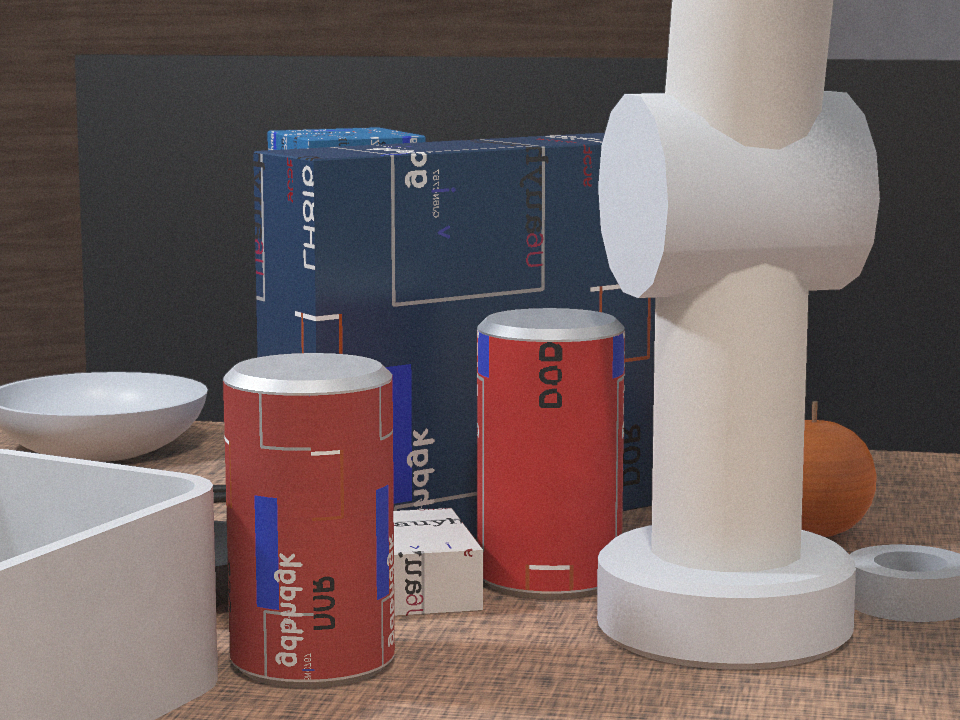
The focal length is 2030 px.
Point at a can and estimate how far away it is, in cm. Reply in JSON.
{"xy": [310, 518], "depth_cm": 77.3}
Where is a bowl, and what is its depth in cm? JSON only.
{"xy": [99, 398], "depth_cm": 124.0}
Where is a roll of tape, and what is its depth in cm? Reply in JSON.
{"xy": [907, 582], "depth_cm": 86.9}
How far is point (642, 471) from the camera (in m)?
1.057
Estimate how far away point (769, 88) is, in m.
0.781
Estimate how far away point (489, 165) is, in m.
0.972
